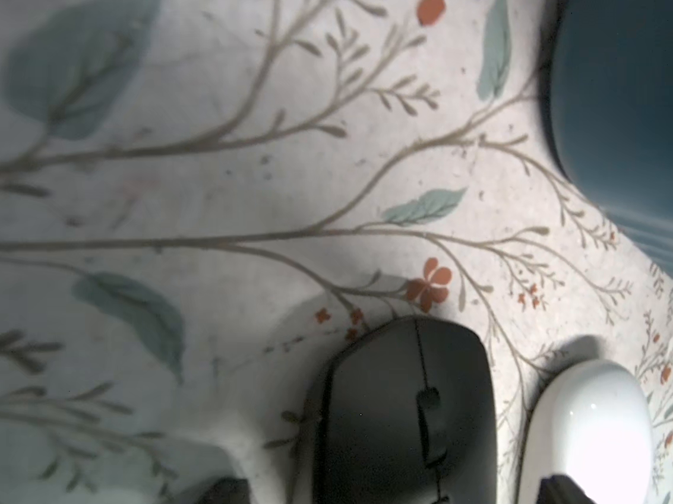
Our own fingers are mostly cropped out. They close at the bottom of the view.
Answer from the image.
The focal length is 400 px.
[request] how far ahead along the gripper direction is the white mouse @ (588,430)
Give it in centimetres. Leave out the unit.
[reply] 3.9
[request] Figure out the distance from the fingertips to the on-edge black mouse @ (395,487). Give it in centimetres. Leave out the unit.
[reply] 0.6
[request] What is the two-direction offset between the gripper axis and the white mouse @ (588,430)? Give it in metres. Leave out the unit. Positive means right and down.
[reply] (0.071, 0.022)
